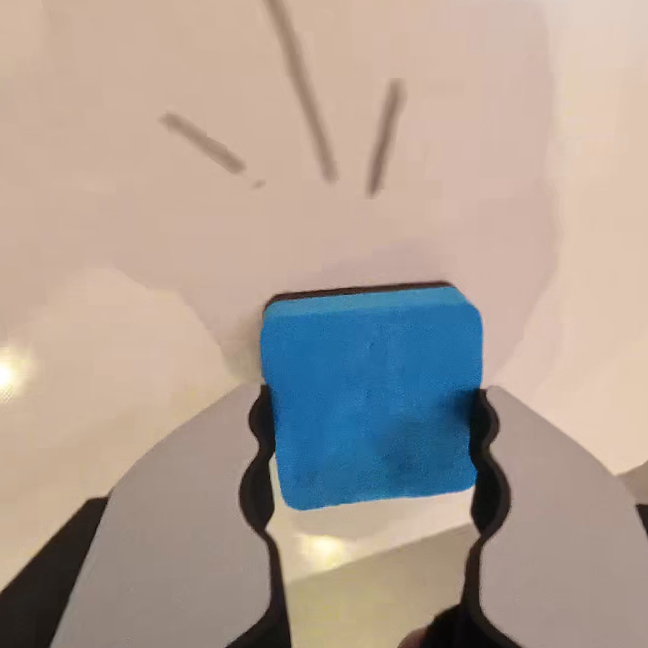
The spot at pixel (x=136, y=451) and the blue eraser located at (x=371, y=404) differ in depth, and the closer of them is the blue eraser located at (x=371, y=404).
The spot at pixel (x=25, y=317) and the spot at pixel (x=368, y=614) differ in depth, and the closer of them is the spot at pixel (x=25, y=317).
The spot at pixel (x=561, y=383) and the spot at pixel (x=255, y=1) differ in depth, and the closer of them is the spot at pixel (x=255, y=1).
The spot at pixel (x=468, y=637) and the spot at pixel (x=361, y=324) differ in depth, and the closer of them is the spot at pixel (x=468, y=637).
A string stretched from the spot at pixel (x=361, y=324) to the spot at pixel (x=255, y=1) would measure 7 centimeters.
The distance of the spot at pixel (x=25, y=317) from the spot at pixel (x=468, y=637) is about 13 centimeters.
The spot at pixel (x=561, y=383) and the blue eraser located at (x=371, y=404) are 6 centimeters apart.
